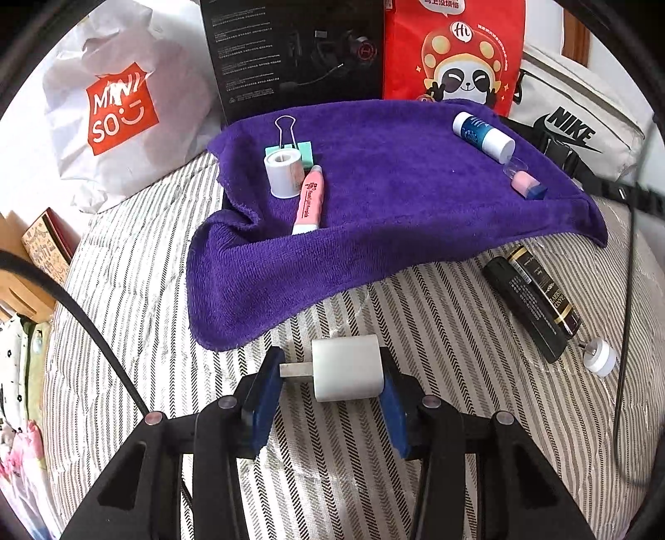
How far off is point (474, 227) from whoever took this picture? Around 13.1 centimetres.
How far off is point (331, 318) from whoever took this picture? Around 13.9 centimetres.
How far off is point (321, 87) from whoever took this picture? Around 24.5 centimetres.
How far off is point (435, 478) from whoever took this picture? Around 4.6 centimetres.
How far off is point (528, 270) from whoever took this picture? Around 13.4 centimetres.
